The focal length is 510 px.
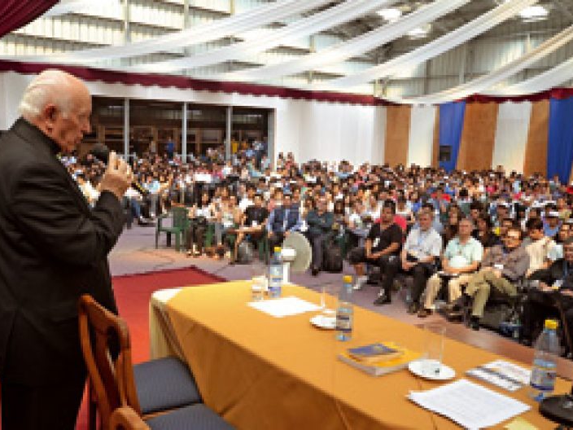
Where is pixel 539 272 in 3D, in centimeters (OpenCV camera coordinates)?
(225, 51, 460)

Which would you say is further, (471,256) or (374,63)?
(374,63)

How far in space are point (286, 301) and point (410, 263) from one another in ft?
9.63

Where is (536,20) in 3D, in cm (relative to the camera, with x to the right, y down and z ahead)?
(732, -568, 1510)

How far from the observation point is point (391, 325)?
8.03 ft

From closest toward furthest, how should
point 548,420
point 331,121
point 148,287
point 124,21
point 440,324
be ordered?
1. point 548,420
2. point 440,324
3. point 148,287
4. point 124,21
5. point 331,121

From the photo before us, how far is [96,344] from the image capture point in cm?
156

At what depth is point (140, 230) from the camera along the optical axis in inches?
384

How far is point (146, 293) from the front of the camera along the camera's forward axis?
5.39 meters

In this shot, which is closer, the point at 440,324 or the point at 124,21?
the point at 440,324

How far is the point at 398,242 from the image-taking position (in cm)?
571

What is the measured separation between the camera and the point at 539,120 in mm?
14310

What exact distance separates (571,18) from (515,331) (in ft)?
42.4

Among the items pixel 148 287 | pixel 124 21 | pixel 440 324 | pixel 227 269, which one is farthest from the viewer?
pixel 124 21

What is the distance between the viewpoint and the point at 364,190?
387 inches

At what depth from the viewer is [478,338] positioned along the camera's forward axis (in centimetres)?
251

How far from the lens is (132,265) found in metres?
6.73

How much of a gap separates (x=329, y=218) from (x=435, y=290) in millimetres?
2243

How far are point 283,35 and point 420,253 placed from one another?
4.54m

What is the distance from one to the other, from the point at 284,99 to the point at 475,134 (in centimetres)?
596

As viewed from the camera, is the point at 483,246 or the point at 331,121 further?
the point at 331,121

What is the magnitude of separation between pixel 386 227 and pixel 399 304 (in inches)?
36.1

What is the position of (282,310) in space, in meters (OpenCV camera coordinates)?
(-0.02, 0.48, 2.59)
